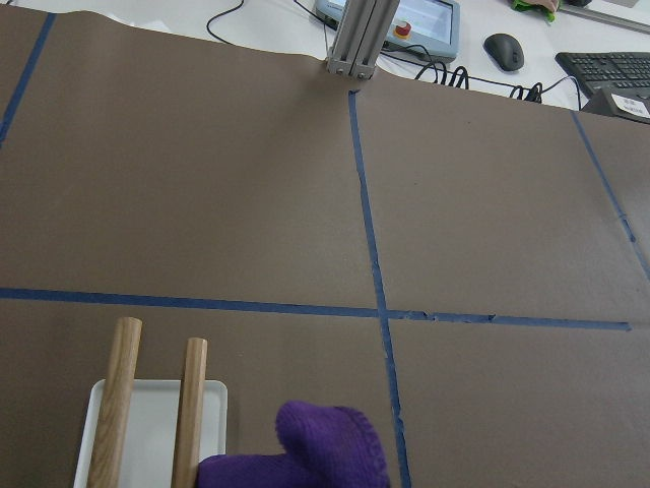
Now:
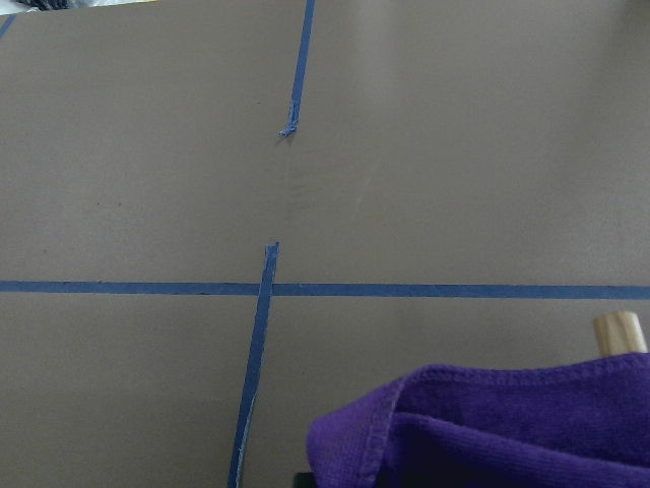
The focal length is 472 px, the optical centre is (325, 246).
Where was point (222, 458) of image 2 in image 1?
out of view
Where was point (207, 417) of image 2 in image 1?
out of view
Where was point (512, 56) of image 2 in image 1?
[210, 116]
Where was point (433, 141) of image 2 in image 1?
[126, 175]
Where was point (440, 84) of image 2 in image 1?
[145, 128]
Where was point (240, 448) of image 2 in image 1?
out of view
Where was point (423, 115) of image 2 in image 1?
[124, 152]
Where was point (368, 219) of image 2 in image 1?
[51, 234]
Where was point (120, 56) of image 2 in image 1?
out of view
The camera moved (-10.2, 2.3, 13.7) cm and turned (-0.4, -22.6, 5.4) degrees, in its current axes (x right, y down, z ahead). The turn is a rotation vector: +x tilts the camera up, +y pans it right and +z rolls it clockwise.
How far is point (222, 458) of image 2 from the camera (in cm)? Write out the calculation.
Match in image 1: out of view, so can't triangulate
Estimated depth ≈ 29.3 cm
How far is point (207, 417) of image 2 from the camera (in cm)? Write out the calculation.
Match in image 1: out of view, so can't triangulate
Estimated depth ≈ 30.8 cm
